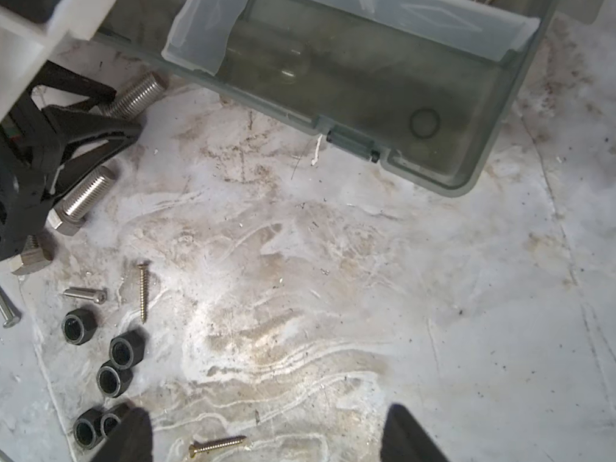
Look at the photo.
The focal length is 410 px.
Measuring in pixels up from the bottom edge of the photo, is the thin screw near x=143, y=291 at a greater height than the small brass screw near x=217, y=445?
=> yes
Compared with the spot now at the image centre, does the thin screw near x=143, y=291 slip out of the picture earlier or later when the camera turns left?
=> later
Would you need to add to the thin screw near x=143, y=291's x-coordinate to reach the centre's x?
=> yes
